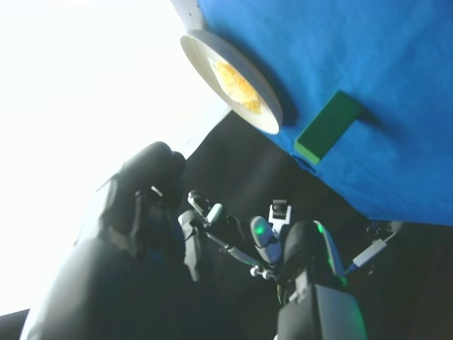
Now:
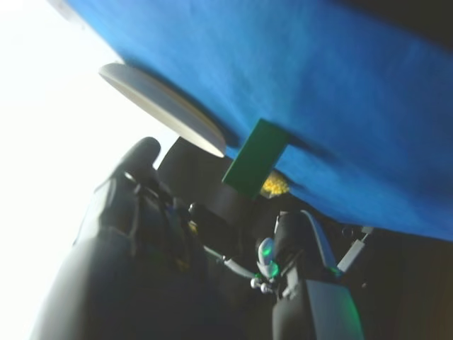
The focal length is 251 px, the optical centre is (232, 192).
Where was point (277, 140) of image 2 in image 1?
[351, 112]
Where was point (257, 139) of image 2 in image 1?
[334, 108]
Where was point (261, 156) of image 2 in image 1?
[335, 123]
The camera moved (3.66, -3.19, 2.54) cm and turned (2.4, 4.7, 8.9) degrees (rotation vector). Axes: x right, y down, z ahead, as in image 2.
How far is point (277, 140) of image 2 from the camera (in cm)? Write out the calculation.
Match in image 1: (351, 112)
Lens distortion: too large to triangulate
Depth ≈ 18.0 cm
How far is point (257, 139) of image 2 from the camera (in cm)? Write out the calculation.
Match in image 1: (334, 108)
Lens distortion: small
Corrected for the turn = (334, 108) rotated by (-2.4, -4.7, -8.9) degrees = (297, 109)
Parallax in x = 297 − 257 = 40 px
Pixels from centre = 297 − 232 = 65 px
Depth = (focal length × move right − pixels from centre × move ahead) / parallax = (251 × 3.66 − 65 × 2.54) / 40 = (918.66 − 165.1) / 40 = 753.56 / 40 = 18.8 cm
